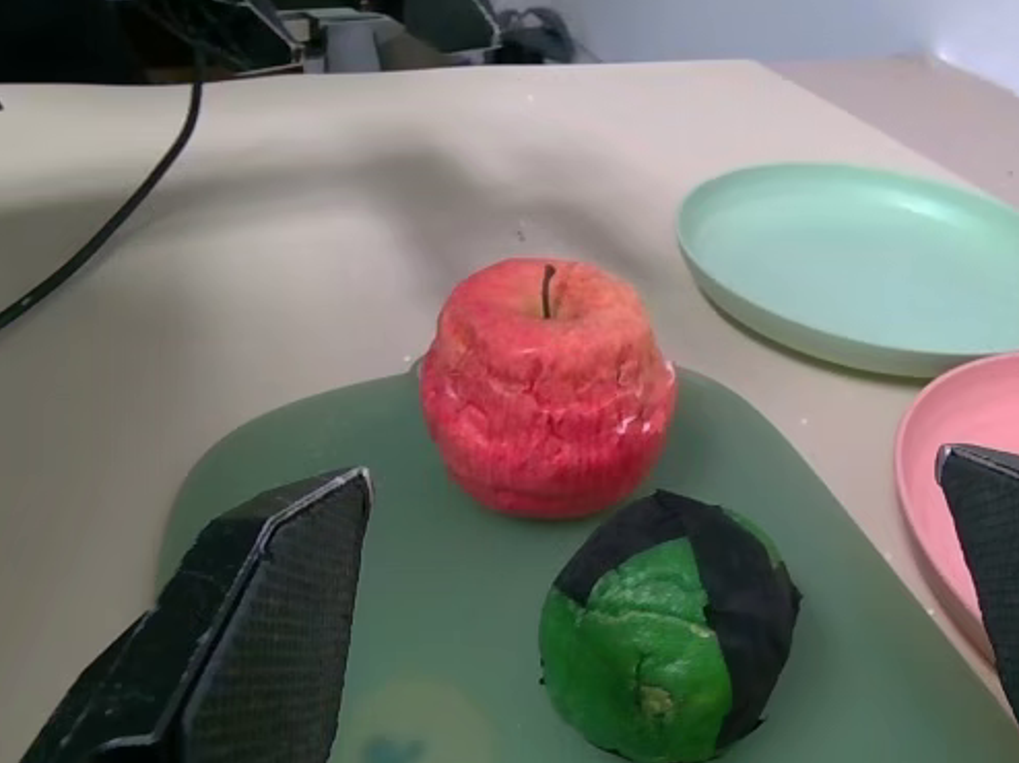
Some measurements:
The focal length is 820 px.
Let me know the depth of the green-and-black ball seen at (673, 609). 17.8 centimetres
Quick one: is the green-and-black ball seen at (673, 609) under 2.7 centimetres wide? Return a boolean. False
